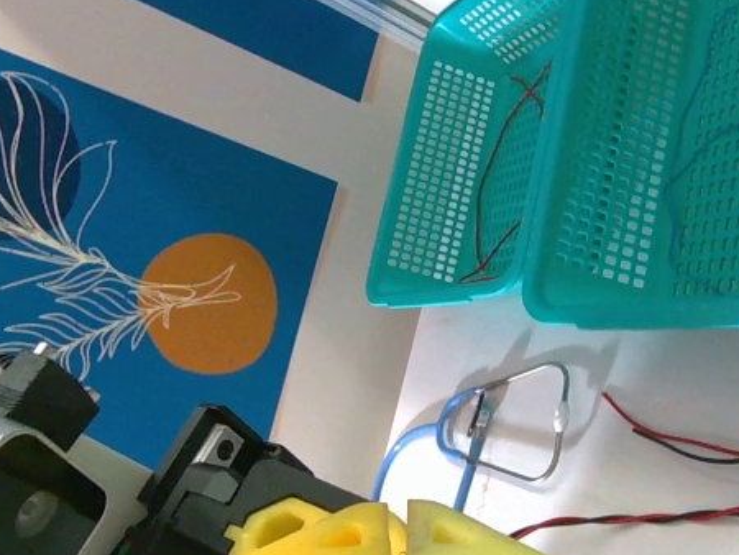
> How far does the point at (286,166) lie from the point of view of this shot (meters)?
0.789 meters
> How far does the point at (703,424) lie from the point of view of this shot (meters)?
0.419 meters
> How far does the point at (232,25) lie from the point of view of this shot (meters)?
0.766 meters
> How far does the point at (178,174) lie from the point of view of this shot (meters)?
0.734 meters
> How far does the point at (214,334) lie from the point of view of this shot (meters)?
0.744 meters
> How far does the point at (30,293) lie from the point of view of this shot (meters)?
0.667 meters
